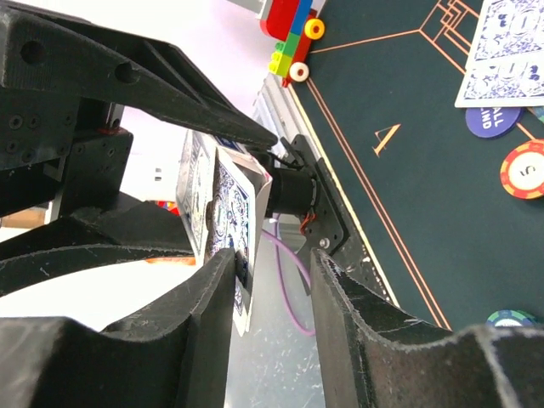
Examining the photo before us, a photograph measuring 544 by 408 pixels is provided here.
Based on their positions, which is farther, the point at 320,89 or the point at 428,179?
the point at 320,89

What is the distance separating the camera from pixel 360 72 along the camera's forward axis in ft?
1.52

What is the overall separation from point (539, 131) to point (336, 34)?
1.088 feet

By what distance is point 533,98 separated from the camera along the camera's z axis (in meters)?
0.27

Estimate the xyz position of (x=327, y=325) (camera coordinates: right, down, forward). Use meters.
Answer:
(0.014, 0.031, 0.094)

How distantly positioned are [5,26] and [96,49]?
0.094ft

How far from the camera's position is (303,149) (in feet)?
1.84

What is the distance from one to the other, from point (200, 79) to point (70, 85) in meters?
0.07

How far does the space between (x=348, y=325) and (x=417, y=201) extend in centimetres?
32.1

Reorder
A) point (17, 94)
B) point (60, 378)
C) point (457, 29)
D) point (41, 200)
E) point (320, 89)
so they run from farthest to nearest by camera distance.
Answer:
point (320, 89), point (457, 29), point (41, 200), point (17, 94), point (60, 378)

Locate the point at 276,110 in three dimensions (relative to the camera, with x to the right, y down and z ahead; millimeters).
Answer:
(8, -166, 660)

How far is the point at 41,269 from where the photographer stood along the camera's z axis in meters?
0.16

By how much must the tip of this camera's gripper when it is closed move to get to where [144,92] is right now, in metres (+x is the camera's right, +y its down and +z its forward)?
(-0.052, -0.073, 0.001)

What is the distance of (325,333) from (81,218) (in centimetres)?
14.6

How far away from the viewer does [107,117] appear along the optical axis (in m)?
0.20

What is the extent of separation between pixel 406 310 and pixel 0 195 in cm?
34.2

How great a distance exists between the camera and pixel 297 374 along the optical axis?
51.1 cm

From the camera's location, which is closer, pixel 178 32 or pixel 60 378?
pixel 60 378

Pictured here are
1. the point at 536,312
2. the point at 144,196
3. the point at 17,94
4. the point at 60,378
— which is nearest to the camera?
the point at 60,378

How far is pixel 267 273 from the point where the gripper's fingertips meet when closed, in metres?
0.48

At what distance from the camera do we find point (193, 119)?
16.4 centimetres

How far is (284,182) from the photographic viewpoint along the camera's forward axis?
0.48m

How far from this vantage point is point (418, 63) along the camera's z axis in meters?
0.38

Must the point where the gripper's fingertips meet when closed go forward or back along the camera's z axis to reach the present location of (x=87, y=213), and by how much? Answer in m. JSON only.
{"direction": "forward", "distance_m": 0.047}

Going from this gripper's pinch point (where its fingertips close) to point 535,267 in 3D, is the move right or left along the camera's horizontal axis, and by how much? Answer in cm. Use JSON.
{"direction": "right", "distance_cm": 19.3}

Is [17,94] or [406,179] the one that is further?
[406,179]

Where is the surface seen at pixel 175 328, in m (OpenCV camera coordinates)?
(-0.018, 0.023, 0.068)
